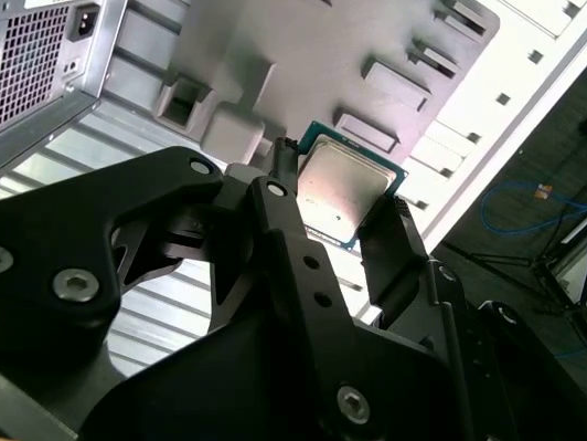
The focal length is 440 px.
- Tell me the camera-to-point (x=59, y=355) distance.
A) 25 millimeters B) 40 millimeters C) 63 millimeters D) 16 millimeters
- C)
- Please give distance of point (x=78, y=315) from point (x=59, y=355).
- 7 millimeters
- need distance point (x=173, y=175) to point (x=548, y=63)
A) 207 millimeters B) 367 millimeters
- B)
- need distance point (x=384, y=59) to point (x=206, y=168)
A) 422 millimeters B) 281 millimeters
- B)
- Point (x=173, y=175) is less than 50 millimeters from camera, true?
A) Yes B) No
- B)
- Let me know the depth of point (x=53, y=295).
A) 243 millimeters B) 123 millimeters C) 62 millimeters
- C)
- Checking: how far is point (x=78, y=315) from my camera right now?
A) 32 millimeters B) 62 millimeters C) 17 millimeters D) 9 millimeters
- B)
